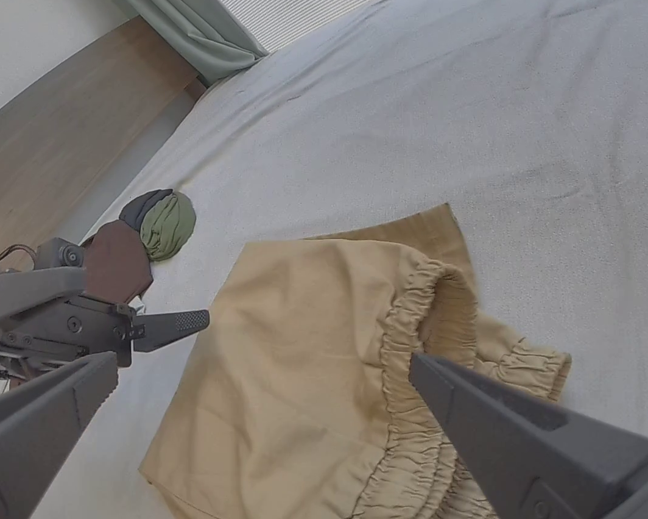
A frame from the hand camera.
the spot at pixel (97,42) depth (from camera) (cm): 80.2
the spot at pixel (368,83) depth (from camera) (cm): 46.1
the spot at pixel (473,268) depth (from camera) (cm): 21.6
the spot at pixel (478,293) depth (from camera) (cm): 20.5
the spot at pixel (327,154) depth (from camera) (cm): 39.6
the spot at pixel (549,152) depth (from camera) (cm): 22.6
